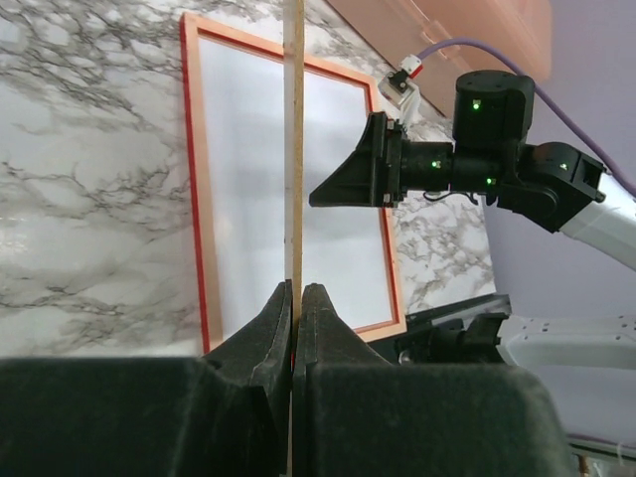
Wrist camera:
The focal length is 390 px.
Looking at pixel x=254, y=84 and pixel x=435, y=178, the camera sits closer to pixel x=435, y=178.
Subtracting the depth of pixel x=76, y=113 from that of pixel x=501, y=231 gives forty-nine centimetres.
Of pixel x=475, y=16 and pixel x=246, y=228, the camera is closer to pixel x=246, y=228.
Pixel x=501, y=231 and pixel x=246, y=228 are sixty-four centimetres apart.
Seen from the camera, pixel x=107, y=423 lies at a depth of three centimetres.
